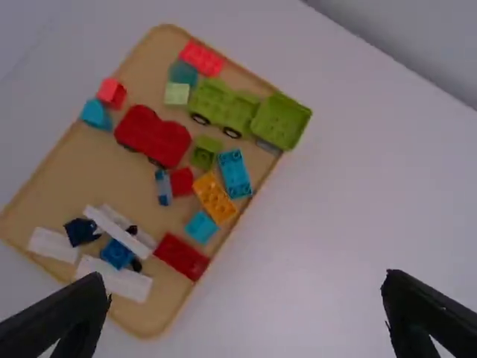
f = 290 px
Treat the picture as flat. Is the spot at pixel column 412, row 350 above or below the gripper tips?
below
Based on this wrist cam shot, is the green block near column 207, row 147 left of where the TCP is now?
yes
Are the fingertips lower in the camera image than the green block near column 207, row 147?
yes
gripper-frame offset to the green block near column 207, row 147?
50 mm to the left, 55 mm down, 294 mm forward
